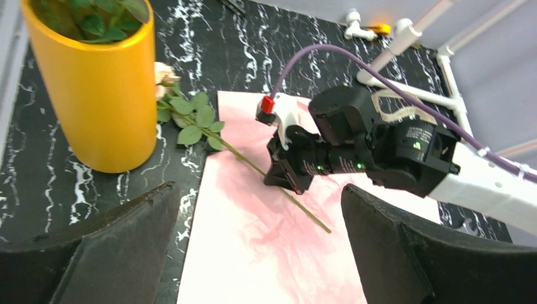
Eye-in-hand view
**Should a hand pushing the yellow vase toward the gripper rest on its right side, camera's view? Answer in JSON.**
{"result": "no"}

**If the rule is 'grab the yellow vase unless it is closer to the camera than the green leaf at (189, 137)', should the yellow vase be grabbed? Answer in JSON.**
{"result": "no"}

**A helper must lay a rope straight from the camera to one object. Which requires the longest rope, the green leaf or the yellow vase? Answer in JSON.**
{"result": "the green leaf"}

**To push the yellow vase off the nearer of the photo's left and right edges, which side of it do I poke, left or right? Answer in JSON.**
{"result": "right"}

